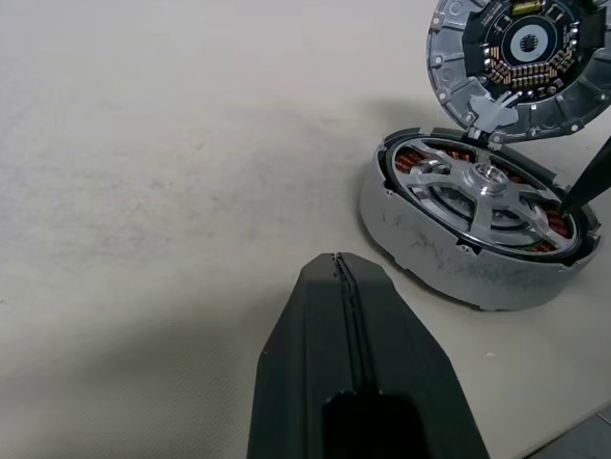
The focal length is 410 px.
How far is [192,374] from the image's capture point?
0.113 m

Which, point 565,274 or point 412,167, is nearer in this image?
point 565,274

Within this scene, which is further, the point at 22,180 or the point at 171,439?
the point at 22,180

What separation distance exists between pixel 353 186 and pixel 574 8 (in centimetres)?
11.0

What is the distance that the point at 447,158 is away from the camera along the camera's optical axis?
7.12 inches

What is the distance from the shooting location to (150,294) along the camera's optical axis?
0.131 meters

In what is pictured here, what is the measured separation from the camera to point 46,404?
100 millimetres

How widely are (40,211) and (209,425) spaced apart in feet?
0.341

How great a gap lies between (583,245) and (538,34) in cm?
8.5

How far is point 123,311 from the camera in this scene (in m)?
0.124

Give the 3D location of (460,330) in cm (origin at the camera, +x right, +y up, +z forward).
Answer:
(5.5, -3.6, 14.6)

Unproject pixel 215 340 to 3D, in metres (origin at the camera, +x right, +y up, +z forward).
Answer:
(-0.027, -0.033, 0.123)

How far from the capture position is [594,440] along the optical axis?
129 mm

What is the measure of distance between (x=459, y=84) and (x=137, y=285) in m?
0.156

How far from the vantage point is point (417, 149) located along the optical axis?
18.3 cm

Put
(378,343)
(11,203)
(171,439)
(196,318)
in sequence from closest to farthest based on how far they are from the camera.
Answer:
(378,343) → (171,439) → (196,318) → (11,203)

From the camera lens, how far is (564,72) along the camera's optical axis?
0.163 m

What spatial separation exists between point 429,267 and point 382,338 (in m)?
0.095

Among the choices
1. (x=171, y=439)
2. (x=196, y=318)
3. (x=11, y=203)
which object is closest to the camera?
(x=171, y=439)

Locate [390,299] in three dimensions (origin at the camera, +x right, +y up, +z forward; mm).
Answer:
(15, -12, 73)

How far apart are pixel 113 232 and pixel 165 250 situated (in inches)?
0.83

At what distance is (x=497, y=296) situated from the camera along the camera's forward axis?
151 mm

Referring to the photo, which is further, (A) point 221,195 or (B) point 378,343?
(A) point 221,195
